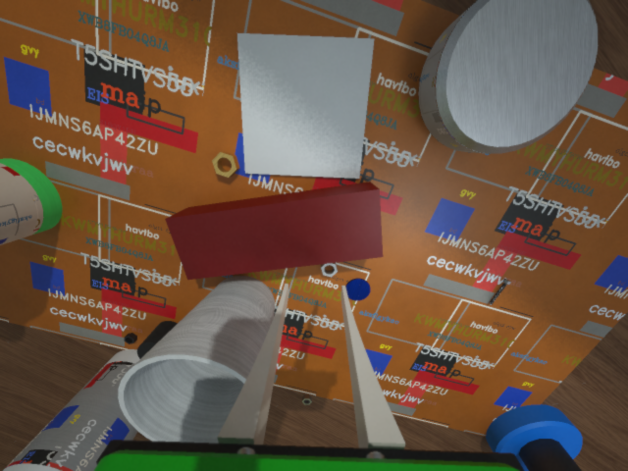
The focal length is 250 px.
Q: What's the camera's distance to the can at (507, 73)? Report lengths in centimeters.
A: 13 centimeters
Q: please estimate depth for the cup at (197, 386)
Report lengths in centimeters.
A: 18 centimeters
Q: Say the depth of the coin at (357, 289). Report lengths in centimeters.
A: 22 centimeters
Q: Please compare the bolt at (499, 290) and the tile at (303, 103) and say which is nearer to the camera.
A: The tile
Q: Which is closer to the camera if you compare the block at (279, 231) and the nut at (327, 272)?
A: The block
